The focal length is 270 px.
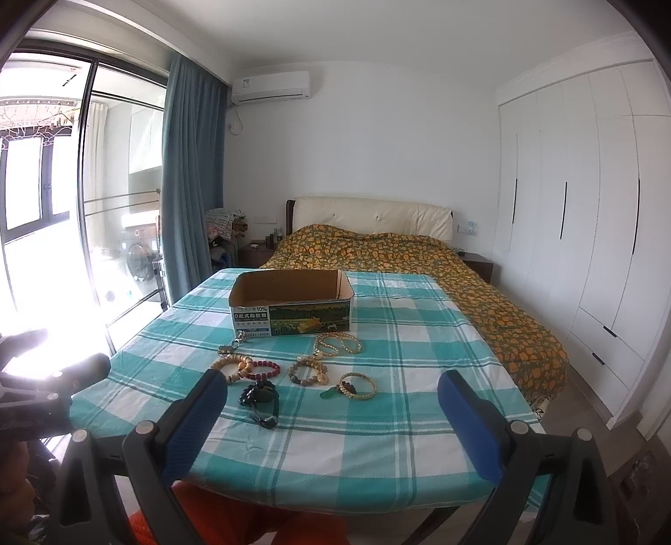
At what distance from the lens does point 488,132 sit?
2.422 metres

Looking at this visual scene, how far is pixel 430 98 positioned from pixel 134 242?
3.555 meters

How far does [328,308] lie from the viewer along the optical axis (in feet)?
1.963

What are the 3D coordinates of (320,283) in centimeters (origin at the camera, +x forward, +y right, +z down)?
(74.5, -4.2, 3.0)

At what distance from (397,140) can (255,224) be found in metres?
1.812

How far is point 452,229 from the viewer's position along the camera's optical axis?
277.7 centimetres

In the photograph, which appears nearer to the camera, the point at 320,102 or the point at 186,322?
the point at 186,322

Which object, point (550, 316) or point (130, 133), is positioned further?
point (130, 133)

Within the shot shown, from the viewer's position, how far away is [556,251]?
1.670 metres

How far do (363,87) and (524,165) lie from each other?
6.107 feet

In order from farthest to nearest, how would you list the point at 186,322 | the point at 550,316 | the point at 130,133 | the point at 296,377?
the point at 130,133, the point at 550,316, the point at 186,322, the point at 296,377

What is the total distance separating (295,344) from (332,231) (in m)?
2.031

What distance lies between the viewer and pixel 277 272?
73.1cm

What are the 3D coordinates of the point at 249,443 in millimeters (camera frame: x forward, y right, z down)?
(305, -122, 239)

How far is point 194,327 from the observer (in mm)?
604

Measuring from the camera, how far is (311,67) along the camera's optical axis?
7.582 ft

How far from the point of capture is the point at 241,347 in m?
0.540

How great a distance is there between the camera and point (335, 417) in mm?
367

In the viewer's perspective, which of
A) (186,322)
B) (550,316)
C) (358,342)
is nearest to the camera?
(358,342)

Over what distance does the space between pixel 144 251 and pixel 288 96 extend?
2.159 m

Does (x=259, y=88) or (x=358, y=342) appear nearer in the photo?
(x=358, y=342)

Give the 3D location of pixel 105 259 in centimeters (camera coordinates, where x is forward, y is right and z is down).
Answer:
(216.6, -258.6, -20.8)

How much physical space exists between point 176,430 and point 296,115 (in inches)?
119.13
